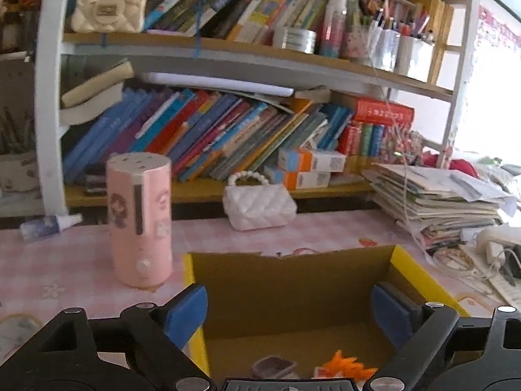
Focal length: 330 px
Input: To shift a digital zoom from framing the pink cylinder at [138, 226] to framing the white quilted purse, which horizontal direction must the view pan in the image, right or left?
Output: right
Input: Is it wrong to say that the white quilted purse sits right of the pink cylinder at [138, 226] from the camera's point of view?
Output: no
Input: Is `depth(the white quilted purse) - depth(the pink cylinder at [138, 226])` negative or positive?
Output: positive
Input: A rangefinder aimed at the white quilted purse accidentally measured the pink cylinder at [138, 226] instead. Is the resulting reading for the white quilted purse too high or too low?
Output: too low
